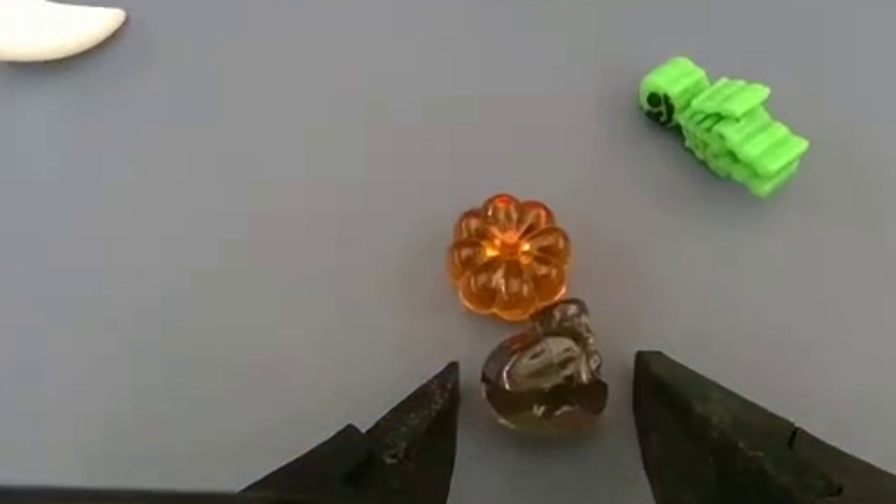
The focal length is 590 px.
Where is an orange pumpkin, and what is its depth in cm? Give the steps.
Pixel: (508, 257)
Edges: (496, 315), (523, 201)
Size in the image = sqrt((523 - 496)^2 + (315 - 201)^2) = 117 px
True size: about 2.2 cm
Depth = focal length * true size / size in the image = 590 * 2.2 / 117 = 11.1 cm
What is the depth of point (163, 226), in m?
0.118
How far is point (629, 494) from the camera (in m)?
0.103
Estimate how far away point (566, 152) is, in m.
0.124
